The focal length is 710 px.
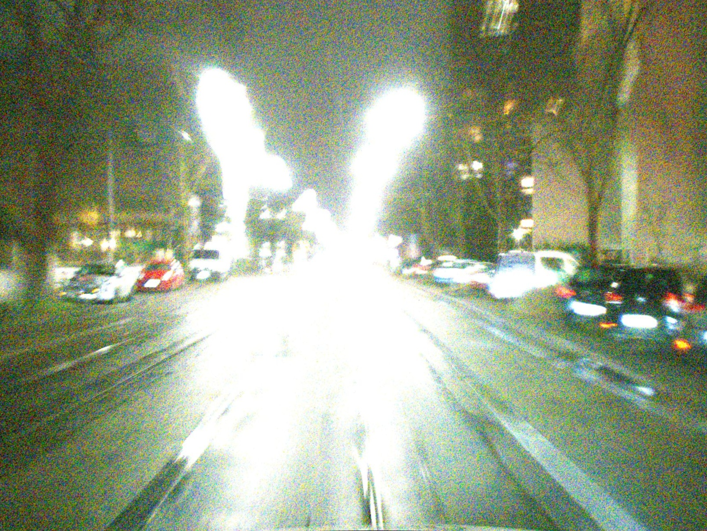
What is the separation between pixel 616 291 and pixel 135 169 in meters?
72.8

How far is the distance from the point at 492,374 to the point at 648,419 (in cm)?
269

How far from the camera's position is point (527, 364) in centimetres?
1084

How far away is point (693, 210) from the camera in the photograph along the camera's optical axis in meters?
32.2

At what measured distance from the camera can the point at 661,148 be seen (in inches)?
1294

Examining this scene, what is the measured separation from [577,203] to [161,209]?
142 feet

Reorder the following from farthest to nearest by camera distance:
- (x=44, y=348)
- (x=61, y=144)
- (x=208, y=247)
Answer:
(x=208, y=247)
(x=61, y=144)
(x=44, y=348)

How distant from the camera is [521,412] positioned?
295 inches

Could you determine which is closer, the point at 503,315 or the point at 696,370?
the point at 696,370

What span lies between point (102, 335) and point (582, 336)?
9874 mm

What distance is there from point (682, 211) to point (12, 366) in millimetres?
29930

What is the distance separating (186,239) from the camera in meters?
40.0

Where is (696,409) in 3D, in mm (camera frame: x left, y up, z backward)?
(-3797, -1511, -7801)

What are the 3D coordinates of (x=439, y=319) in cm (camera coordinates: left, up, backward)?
(-219, -131, -1822)

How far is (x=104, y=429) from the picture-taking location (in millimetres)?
6497

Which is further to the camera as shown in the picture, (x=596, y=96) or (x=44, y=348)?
(x=596, y=96)

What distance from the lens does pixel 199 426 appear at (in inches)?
264

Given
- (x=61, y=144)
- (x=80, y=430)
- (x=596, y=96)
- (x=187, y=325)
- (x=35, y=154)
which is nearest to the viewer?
(x=80, y=430)

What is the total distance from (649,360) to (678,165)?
79.6 ft

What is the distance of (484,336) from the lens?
14444mm

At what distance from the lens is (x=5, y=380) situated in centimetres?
962

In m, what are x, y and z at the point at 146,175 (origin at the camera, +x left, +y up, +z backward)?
(22.76, 9.46, -79.01)

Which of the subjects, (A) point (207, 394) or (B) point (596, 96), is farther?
(B) point (596, 96)
